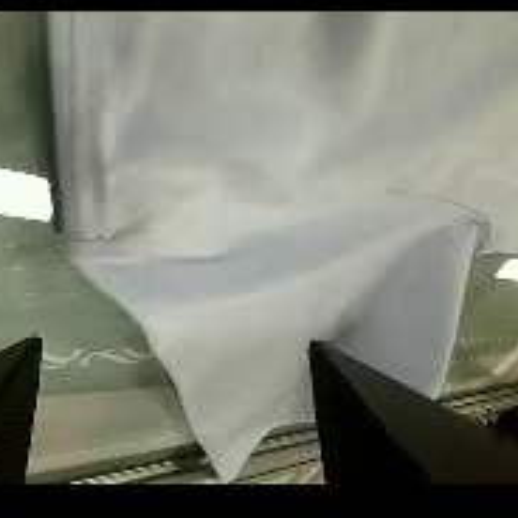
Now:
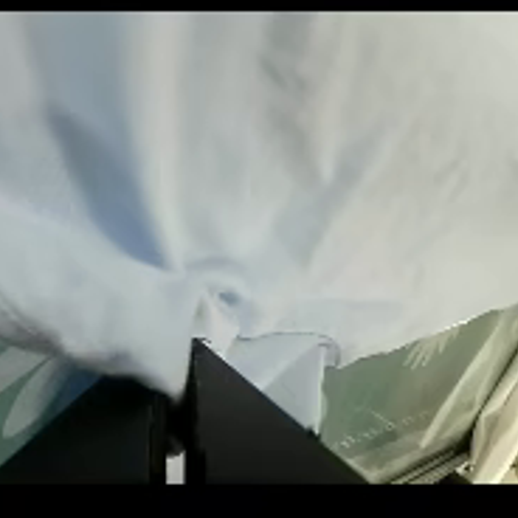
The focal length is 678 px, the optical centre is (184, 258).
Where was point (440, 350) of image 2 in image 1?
out of view
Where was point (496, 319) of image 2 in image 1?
out of view
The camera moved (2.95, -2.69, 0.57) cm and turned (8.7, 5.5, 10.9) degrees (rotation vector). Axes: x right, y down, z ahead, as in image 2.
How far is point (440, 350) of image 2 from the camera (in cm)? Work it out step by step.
Match in image 1: out of view, so can't triangulate
Estimated depth ~ 48.9 cm
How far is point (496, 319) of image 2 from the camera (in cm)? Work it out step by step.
Match in image 1: out of view, so can't triangulate
Estimated depth ~ 55.8 cm
